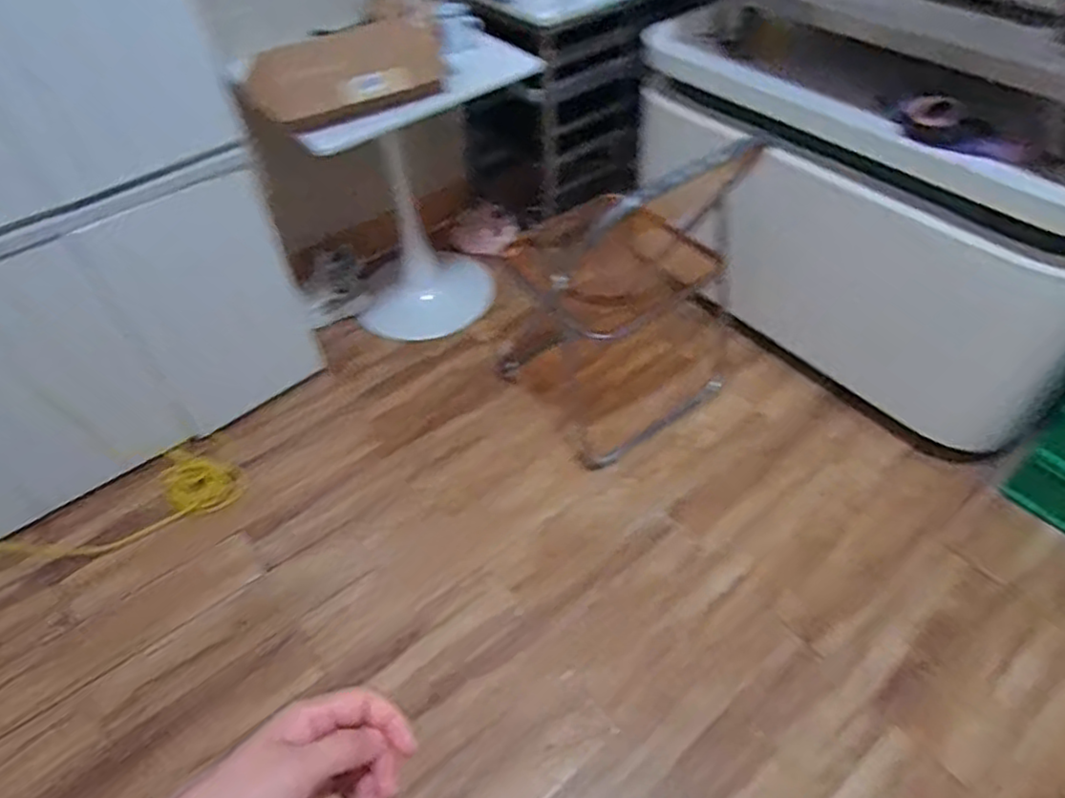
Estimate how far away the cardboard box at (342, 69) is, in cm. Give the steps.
Edge pixels: (246, 102), (440, 48)
True span ≈ 43.2 cm
Apparent span = √((440 − 246)² + (102 − 48)²) = 201 px
Focal length ≈ 680 px
Distance from the camera = focal length × true span / apparent span = 680 × 43.2 / 201 = 146.1 cm
